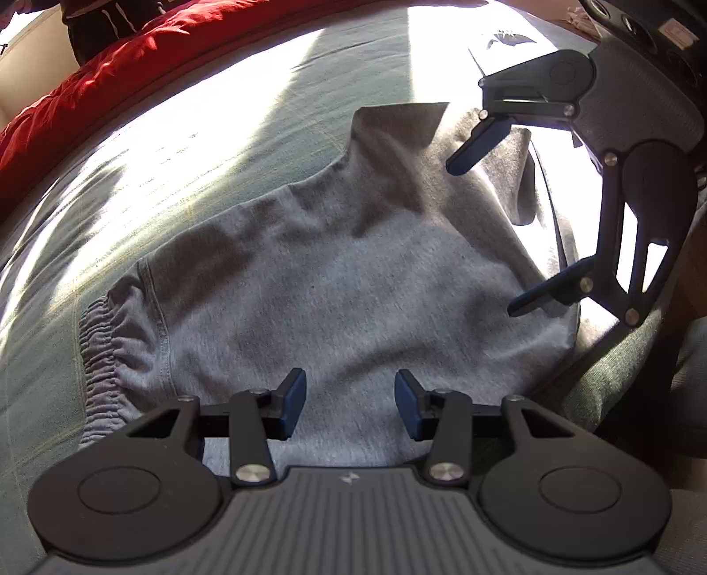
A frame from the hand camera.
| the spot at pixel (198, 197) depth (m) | 0.290 |
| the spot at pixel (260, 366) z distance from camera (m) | 0.193 |
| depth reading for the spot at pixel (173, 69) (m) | 0.474 |
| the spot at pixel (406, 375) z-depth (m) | 0.141 |
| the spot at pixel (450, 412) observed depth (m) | 0.091 |
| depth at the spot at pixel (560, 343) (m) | 0.175 |
